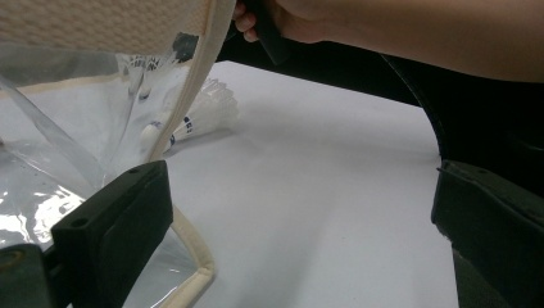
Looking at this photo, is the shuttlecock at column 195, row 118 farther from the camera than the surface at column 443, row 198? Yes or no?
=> yes
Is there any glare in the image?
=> Yes, bright reflections show on the clear plastic at the lower left.
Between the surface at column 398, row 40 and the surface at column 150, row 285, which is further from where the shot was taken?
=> the surface at column 398, row 40
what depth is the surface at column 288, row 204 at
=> about 23.6 centimetres
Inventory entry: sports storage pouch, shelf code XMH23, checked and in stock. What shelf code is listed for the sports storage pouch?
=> The listed shelf code is XMH23.
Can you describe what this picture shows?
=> A gripper's dark jaws frame a white surface with a clear plastic bag trimmed in beige, a white shuttlecock beside it, and a person's arm reaching in at the top.
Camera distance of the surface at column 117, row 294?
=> about 6.2 centimetres
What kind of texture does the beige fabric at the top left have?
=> It has a woven, bumpy texture.
